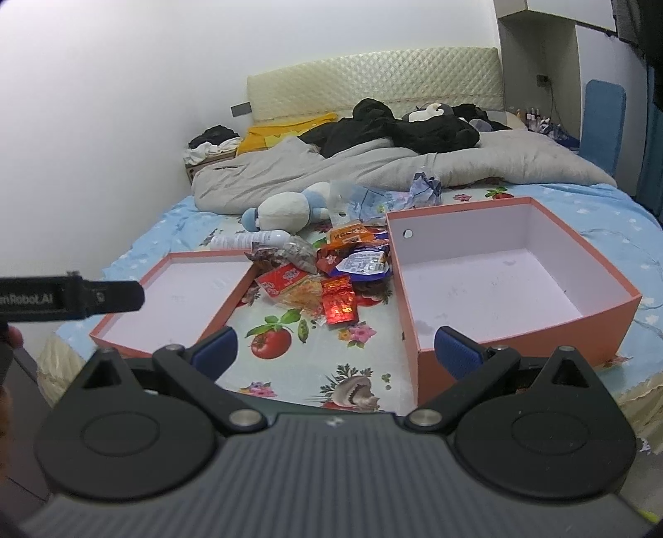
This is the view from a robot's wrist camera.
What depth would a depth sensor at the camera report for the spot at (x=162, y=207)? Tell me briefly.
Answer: 69.0 inches or so.
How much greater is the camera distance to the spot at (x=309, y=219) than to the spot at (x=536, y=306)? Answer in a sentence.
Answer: It's 13.9 inches deeper.
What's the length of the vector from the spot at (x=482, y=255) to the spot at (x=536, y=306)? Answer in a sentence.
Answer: That's roughly 7.1 inches.
